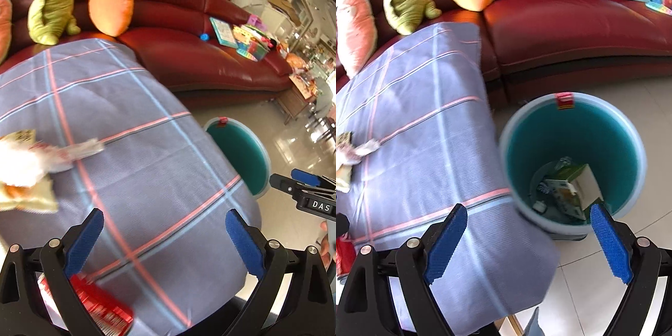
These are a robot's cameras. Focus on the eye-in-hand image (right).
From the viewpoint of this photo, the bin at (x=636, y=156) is 23.1 cm away.
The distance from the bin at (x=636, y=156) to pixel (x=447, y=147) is 27.7 cm.
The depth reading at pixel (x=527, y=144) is 35.5 cm.
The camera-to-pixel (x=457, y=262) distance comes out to 17.1 cm.
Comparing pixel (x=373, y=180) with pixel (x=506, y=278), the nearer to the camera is pixel (x=506, y=278).
